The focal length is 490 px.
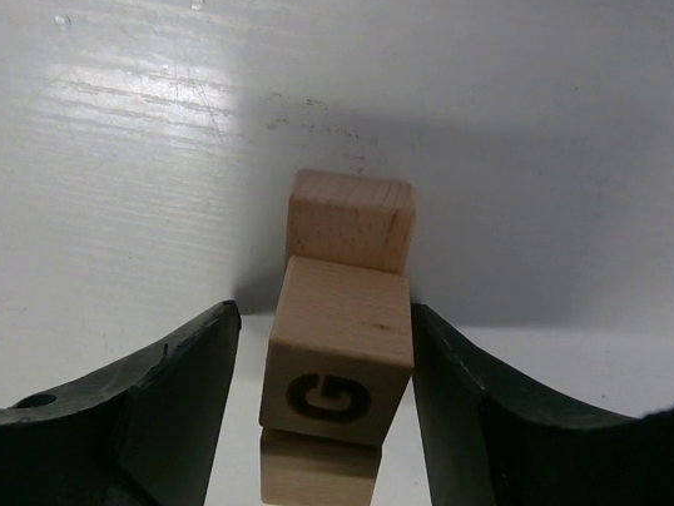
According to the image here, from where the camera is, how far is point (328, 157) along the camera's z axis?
0.120m

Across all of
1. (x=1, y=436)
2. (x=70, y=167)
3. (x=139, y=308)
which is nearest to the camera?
(x=1, y=436)

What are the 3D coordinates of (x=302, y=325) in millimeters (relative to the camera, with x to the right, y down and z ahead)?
(-7, 15, 105)

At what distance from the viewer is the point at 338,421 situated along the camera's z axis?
0.376 ft

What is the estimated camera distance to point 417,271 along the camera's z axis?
0.455 ft

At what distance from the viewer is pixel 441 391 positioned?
100 millimetres

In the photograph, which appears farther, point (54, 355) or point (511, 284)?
point (54, 355)

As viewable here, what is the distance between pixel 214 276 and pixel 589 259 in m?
0.105

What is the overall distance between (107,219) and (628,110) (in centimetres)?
13.3

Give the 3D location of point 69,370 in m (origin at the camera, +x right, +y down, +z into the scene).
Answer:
(-0.096, 0.042, 0.176)

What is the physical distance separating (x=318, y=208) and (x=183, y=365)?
45 mm

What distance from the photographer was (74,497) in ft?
0.203

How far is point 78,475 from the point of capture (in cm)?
6.2

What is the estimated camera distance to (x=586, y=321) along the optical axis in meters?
0.145

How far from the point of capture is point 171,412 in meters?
0.093

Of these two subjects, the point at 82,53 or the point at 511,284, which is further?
the point at 511,284

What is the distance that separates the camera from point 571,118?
0.110m

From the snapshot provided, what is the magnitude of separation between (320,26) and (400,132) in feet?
0.096

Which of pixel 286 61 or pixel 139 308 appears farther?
pixel 139 308

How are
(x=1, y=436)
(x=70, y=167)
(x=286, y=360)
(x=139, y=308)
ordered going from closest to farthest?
(x=1, y=436) < (x=286, y=360) < (x=70, y=167) < (x=139, y=308)

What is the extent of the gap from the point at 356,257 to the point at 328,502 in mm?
67

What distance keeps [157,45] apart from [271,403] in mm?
84

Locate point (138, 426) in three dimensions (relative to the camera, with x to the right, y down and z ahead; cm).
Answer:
(-3.2, 2.8, 7.9)
